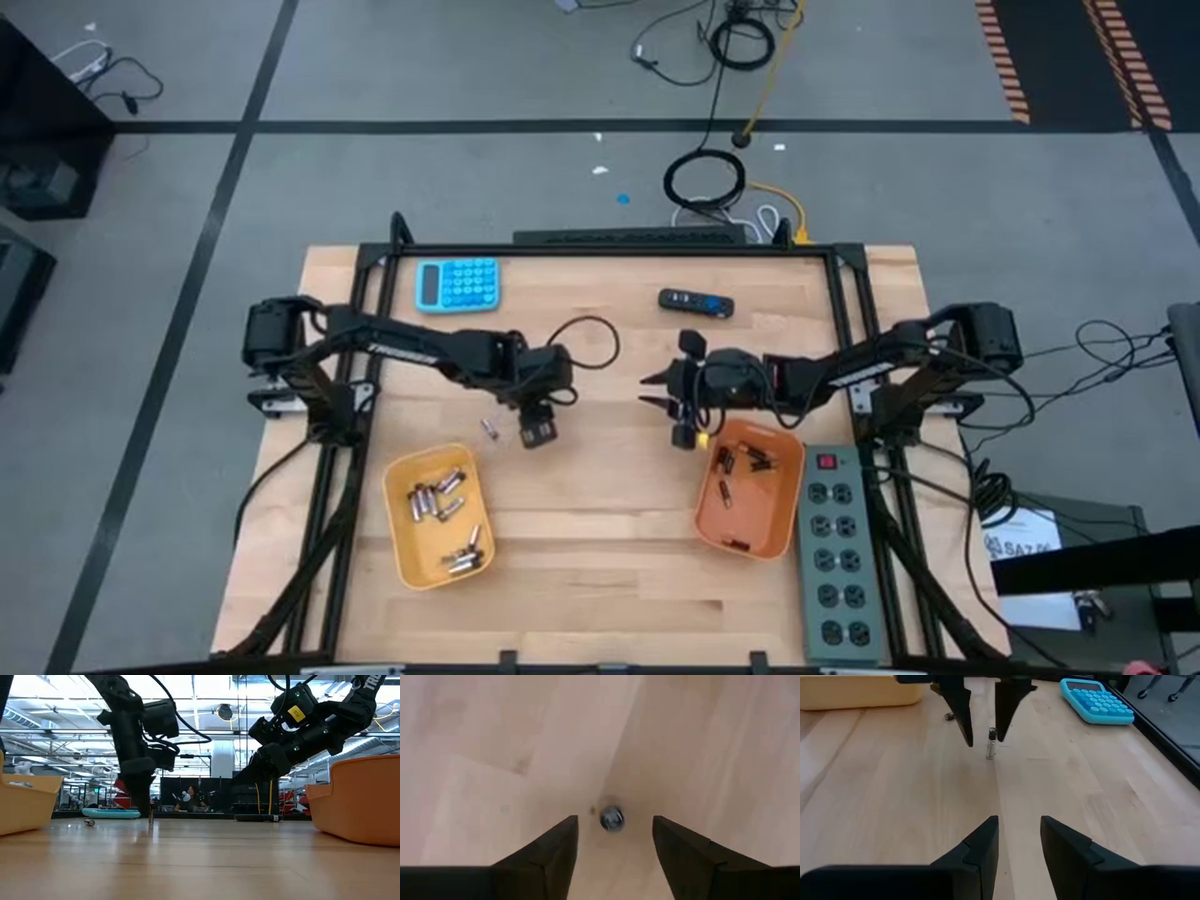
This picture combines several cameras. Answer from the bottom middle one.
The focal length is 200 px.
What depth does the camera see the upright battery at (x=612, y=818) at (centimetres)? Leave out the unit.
11.8
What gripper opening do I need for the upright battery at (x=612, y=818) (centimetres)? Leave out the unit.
1.4
